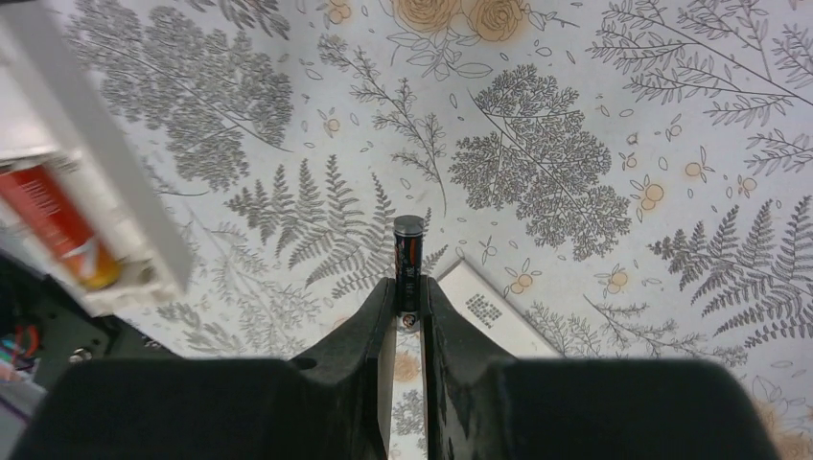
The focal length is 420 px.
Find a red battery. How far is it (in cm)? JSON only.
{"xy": [32, 194], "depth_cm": 10.2}
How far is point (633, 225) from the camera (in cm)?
26.0
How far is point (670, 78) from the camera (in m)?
0.229
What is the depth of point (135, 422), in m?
0.031
